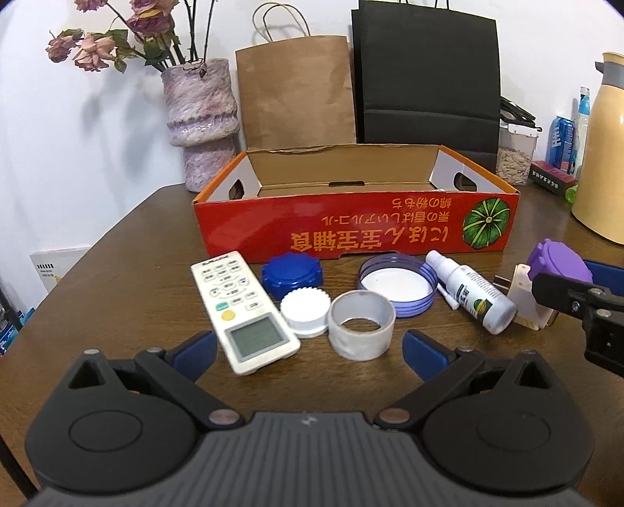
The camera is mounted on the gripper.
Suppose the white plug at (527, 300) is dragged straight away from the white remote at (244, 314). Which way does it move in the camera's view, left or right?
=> right
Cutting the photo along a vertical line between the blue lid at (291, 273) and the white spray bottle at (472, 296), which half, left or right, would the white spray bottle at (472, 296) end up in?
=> right
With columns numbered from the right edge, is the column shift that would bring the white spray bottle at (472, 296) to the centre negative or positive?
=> positive
